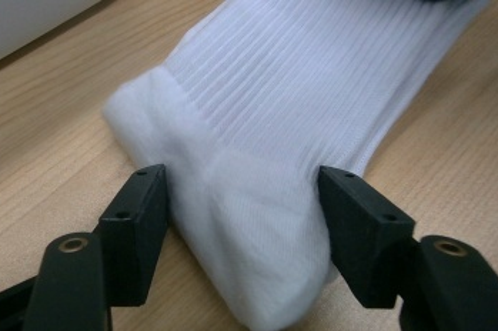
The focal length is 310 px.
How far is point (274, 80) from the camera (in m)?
0.153
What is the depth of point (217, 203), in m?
0.103
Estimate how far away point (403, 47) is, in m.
0.166
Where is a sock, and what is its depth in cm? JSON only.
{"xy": [278, 93], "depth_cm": 14.8}
